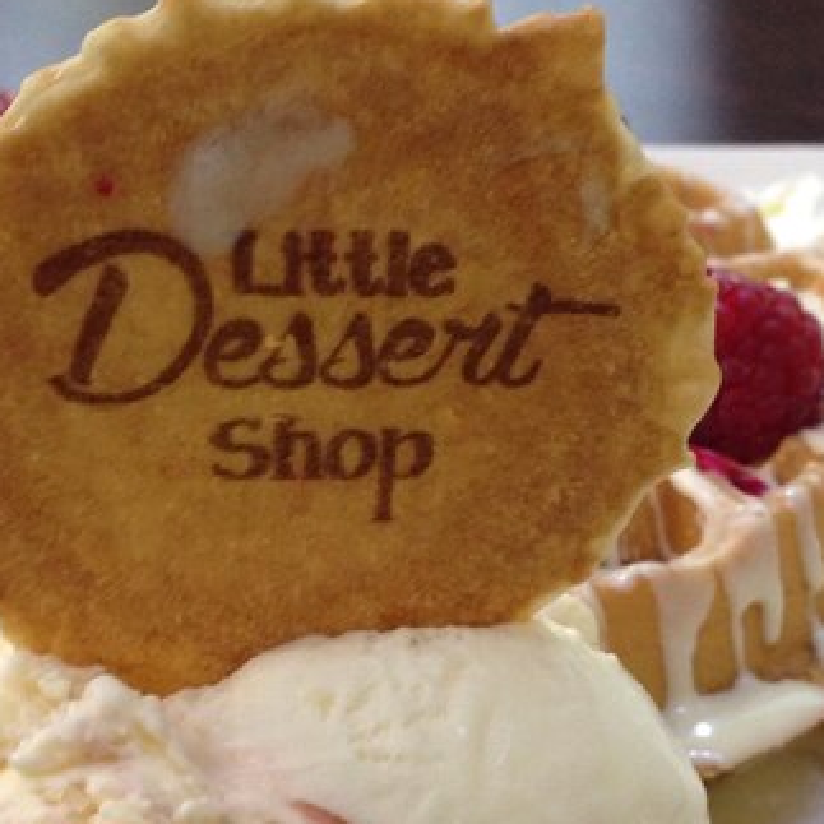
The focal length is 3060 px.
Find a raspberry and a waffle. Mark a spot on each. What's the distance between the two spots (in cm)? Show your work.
Raspberry: pixel (761, 368), depth ≈ 33.3 cm
Waffle: pixel (779, 554), depth ≈ 32.1 cm
Offset in the image plane ≈ 2.1 cm
Depth offset = 33.3 − 32.1 = 1.2 cm
Straight-line distance = √(offset in the image plane² + depth offset²) = √(2.1² + 1.2²) = 2.4 cm
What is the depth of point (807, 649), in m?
0.33
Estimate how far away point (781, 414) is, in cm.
33.6
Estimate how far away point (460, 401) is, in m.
0.25
